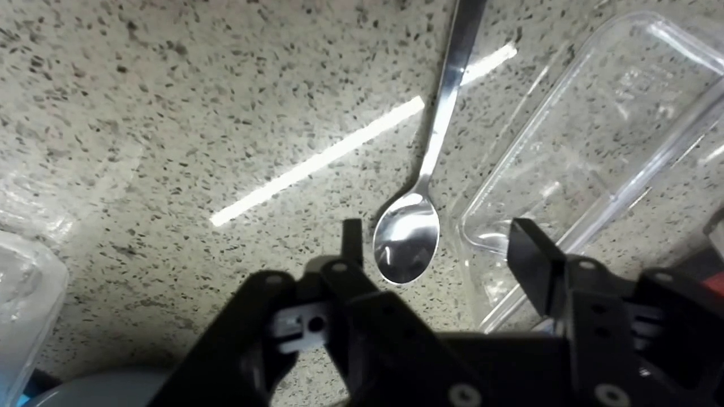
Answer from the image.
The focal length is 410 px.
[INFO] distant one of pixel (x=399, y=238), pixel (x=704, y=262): Pixel (x=704, y=262)
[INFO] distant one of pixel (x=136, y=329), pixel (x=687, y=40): Pixel (x=136, y=329)
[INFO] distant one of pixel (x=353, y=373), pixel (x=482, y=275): Pixel (x=482, y=275)
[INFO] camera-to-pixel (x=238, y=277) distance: 0.259 metres
